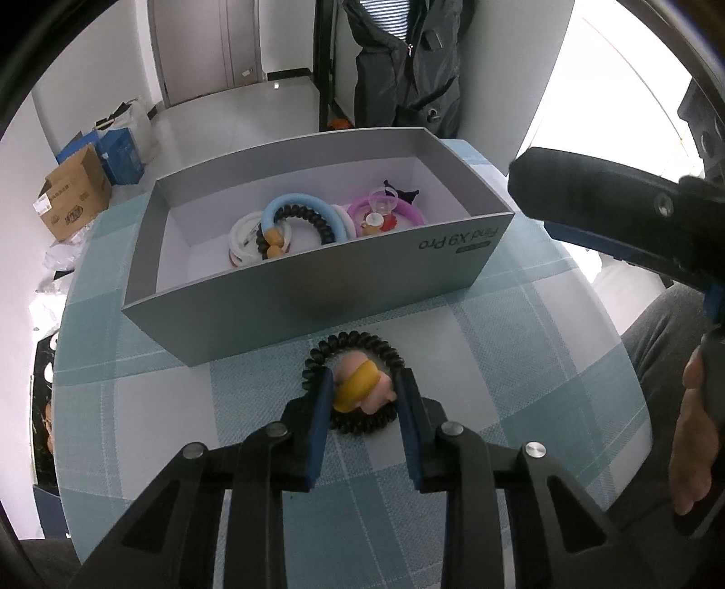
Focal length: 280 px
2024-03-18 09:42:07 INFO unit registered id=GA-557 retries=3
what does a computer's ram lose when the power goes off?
whatever data was stored in it
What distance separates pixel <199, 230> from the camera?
About 162 millimeters.
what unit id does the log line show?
the log line shows the unit id GA-557.
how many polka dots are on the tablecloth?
none, it's checked, not polka-dotted
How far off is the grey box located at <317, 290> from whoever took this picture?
About 115 millimeters.
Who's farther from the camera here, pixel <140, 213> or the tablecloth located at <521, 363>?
Pixel <140, 213>.
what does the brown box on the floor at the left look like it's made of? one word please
cardboard
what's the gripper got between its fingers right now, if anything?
it's at a black coiled hair tie with a yellow and pinkish decoration on it.
